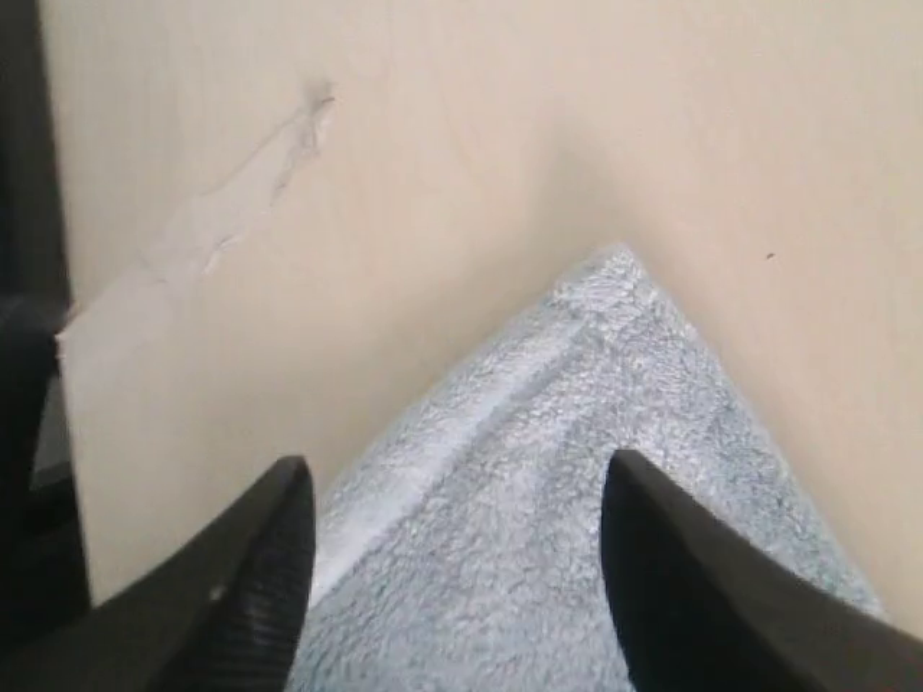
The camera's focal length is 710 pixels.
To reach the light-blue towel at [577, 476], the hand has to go right.
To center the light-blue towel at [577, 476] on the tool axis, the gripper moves 0.031 m right and 0.029 m down.
